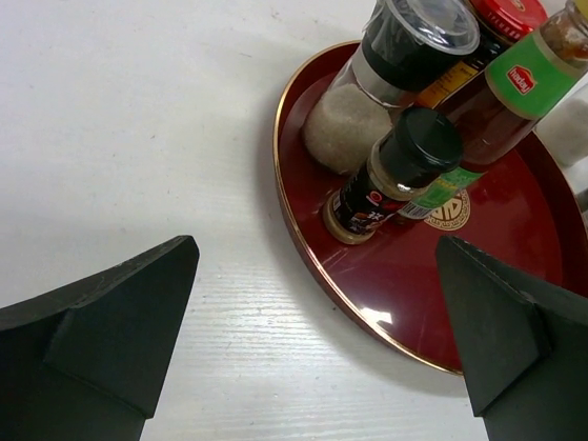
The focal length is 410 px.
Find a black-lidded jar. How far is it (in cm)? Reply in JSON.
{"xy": [421, 148], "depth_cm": 20.3}
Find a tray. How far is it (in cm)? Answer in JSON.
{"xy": [521, 215], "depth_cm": 38.3}
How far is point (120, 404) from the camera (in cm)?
9.8
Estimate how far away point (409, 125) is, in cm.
20.7
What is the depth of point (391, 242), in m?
0.304
